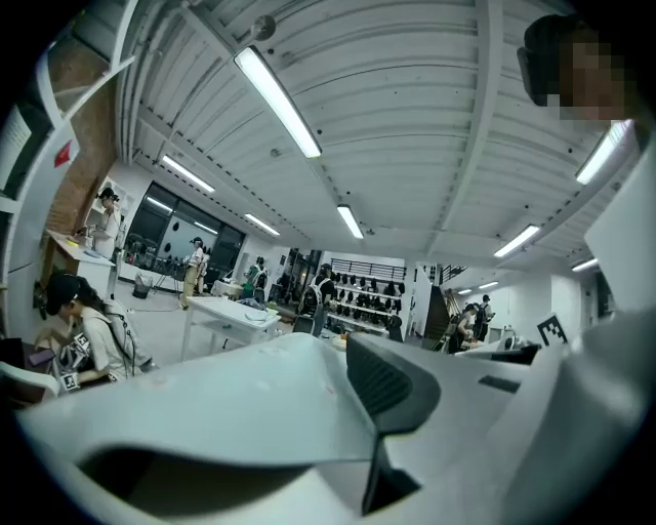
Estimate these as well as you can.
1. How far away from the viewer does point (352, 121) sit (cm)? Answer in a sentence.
Point (352, 121) is at a depth of 130.8 centimeters.
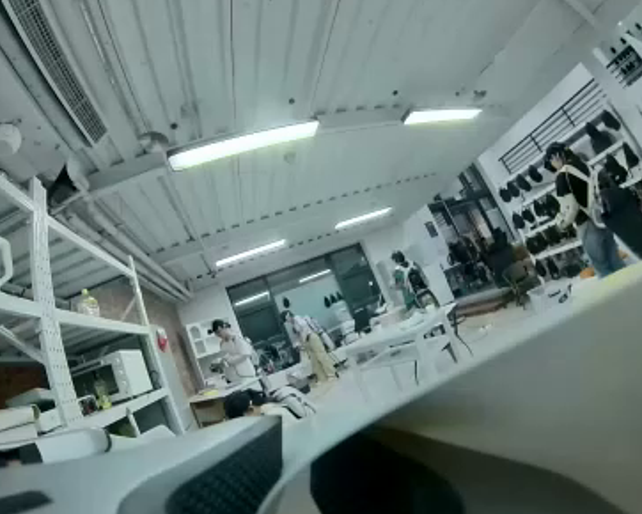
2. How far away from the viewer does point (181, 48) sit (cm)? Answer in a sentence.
Point (181, 48) is at a depth of 136.1 centimeters.
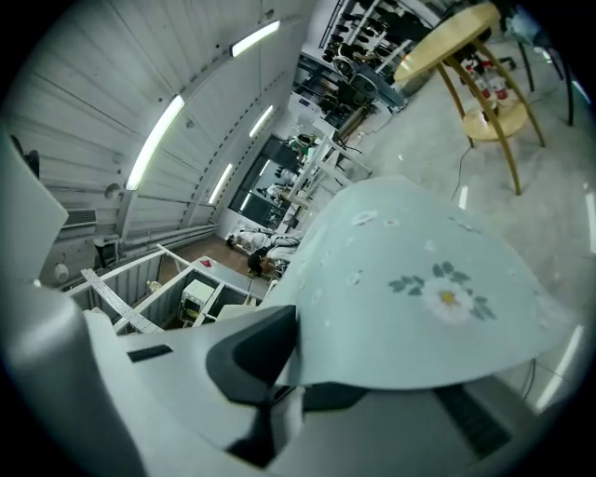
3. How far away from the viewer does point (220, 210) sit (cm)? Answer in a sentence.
Point (220, 210) is at a depth of 441.2 centimeters.
